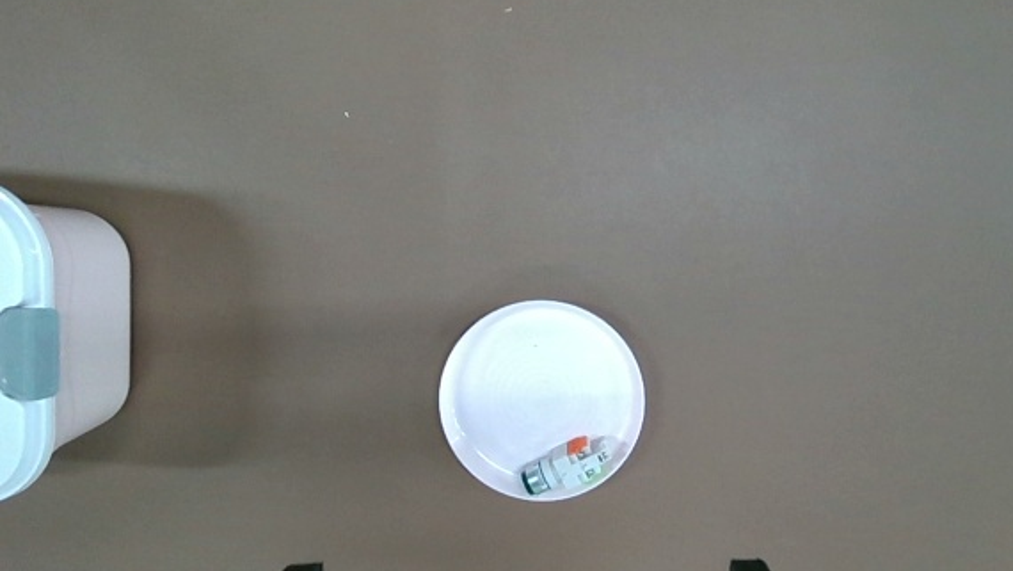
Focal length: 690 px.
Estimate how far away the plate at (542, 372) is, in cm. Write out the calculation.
True size: about 18.5 cm
Opposite edges: (439, 401), (644, 401)
Size in pixels = 644 - 439 = 205 px
Distance from the camera = focal length * true size / size in pixels = 690 * 18.5 / 205 = 62.3 cm
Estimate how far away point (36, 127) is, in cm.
60.6
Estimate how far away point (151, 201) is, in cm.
61.4
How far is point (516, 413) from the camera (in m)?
0.633
